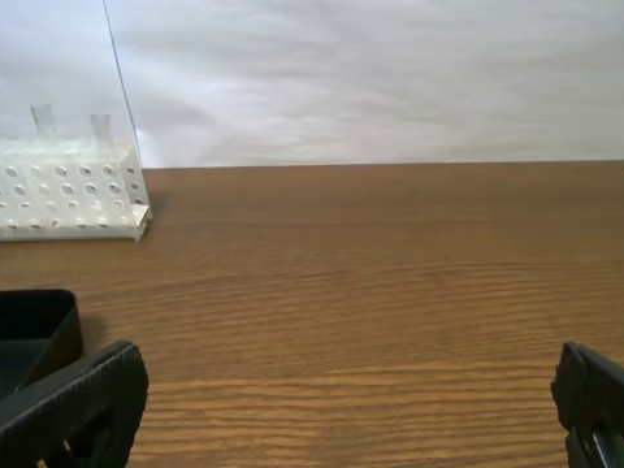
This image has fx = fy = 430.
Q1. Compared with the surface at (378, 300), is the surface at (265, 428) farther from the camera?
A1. no

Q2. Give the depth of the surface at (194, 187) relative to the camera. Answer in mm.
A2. 572 mm

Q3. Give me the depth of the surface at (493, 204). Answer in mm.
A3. 523 mm

